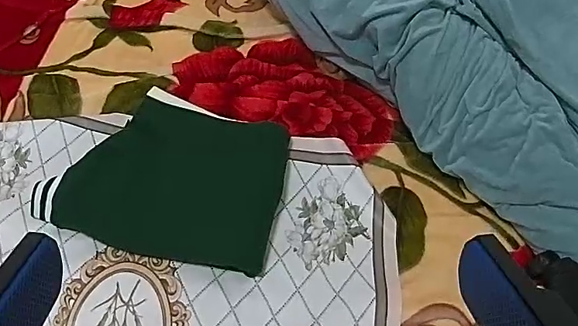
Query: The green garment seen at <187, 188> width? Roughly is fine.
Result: 14 inches
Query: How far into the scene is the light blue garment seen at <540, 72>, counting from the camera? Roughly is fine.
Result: 32 inches
